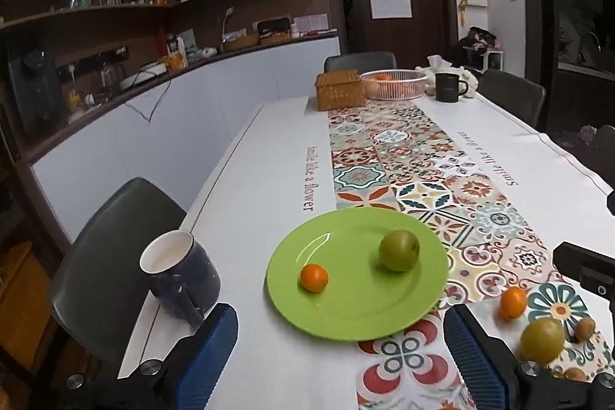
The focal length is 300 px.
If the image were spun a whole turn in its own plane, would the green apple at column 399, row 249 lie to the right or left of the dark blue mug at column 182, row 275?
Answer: right
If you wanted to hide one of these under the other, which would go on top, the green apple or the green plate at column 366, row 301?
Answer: the green plate
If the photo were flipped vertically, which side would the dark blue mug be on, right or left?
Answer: left
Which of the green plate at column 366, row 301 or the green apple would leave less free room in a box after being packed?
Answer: the green plate
